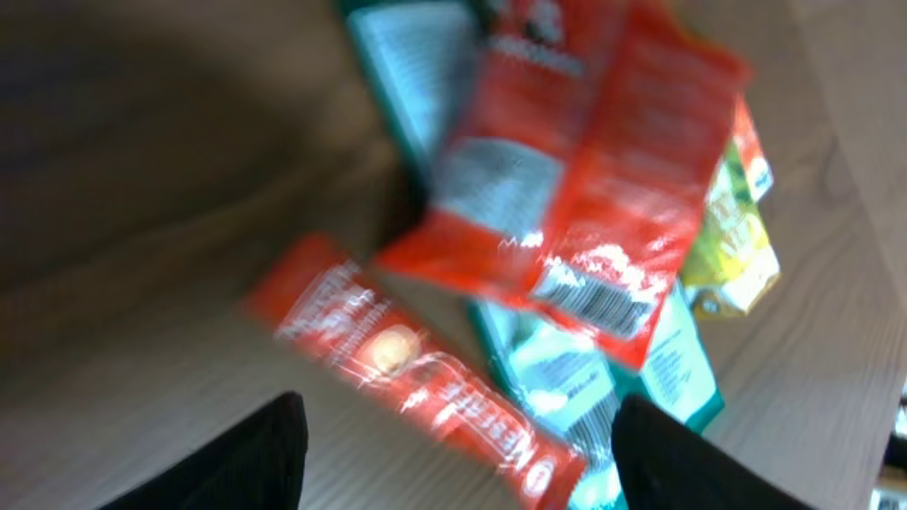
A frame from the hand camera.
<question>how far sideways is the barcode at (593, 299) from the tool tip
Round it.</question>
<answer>From here, 0.05 meters right.</answer>
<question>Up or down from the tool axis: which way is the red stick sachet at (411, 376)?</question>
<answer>It's down.</answer>
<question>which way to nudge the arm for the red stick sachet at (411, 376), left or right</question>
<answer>The red stick sachet at (411, 376)? left.</answer>
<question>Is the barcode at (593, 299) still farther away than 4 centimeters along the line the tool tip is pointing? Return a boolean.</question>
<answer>true</answer>
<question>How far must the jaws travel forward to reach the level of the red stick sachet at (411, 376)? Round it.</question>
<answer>Around 0.06 meters forward.</answer>
